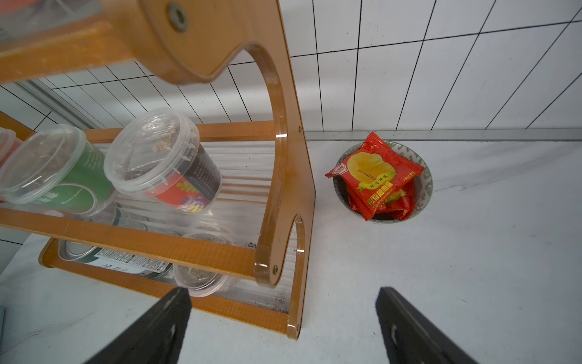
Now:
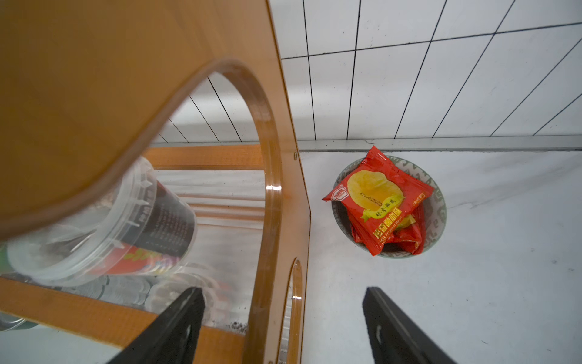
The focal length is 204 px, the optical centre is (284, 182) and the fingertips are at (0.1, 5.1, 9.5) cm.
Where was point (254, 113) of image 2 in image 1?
[266, 79]
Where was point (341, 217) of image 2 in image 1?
[340, 190]
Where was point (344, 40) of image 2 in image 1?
[348, 40]
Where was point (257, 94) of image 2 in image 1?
[269, 66]
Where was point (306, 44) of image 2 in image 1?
[315, 43]
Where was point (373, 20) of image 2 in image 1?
[373, 23]
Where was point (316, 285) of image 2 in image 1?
[318, 251]
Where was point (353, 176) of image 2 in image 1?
[353, 157]
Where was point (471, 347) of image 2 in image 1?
[451, 304]
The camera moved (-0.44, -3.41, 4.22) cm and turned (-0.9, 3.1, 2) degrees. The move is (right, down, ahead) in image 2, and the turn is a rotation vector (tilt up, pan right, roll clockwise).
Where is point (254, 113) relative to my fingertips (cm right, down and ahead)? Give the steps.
Match in image 1: (266, 79)
Lens distortion: small, but non-square pixels can throw off triangulation
Estimated depth: about 9.4 cm
Right of the camera: about -1.4 cm
Down from the camera: about -2.9 cm
From the fingertips = (right, down, depth) - fingertips = (-1.4, -2.9, 9.4) - (0.1, 5.1, 9.5) = (-1.5, -8.0, -0.1) cm
Between the fingers? no
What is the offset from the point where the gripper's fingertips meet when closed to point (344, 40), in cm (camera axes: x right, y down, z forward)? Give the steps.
Match in image 1: (348, 40)
Lens distortion: small
With the camera's turn undone = (348, 40) rotated by (0.9, -3.1, -2) degrees = (332, 35)
Disparity in x = 332 - 344 = -12 px
Pixels from centre = 332 - 284 = 48 px
Depth = (focal length * move right - pixels from centre * move ahead) / disparity = (204 * (-0.44) - 48 * 4.22) / (-12) = (-89.76 - 202.56) / (-12) = -292.32 / (-12) = 24.4 cm
Right of the camera: about 7.3 cm
Down from the camera: about -15.8 cm
From the fingertips = (right, down, depth) - fingertips = (7.3, -15.8, 24.4) - (0.1, 5.1, 9.5) = (7.2, -20.9, 14.9) cm
Between the fingers? no
